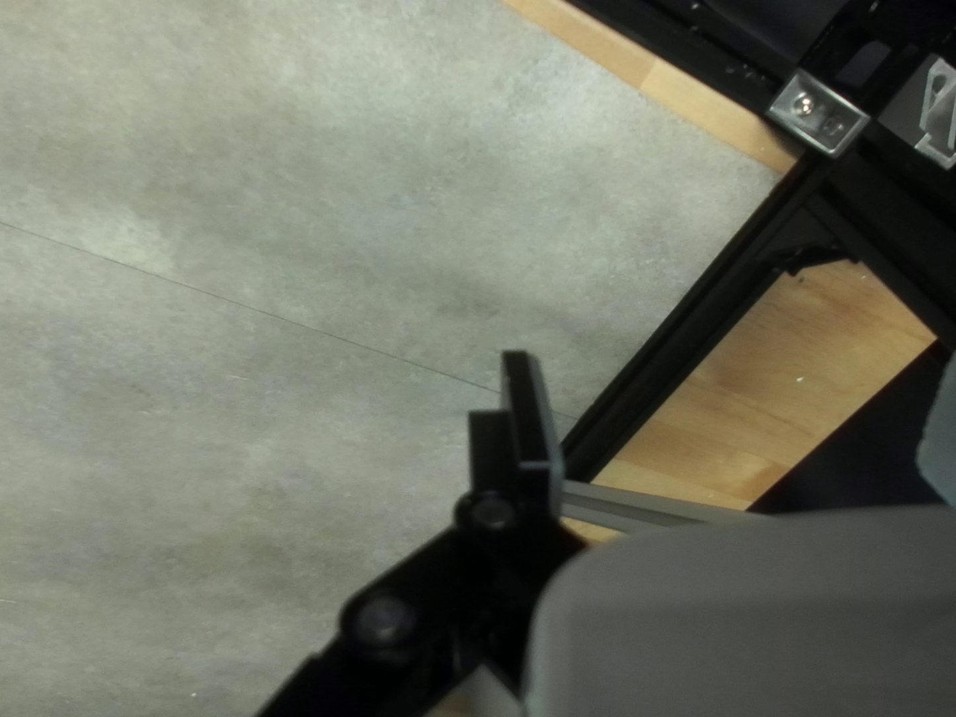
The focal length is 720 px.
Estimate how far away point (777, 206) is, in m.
0.32
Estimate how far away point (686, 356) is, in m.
0.36
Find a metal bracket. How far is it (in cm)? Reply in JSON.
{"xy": [811, 110], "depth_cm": 29.2}
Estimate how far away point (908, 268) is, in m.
0.25
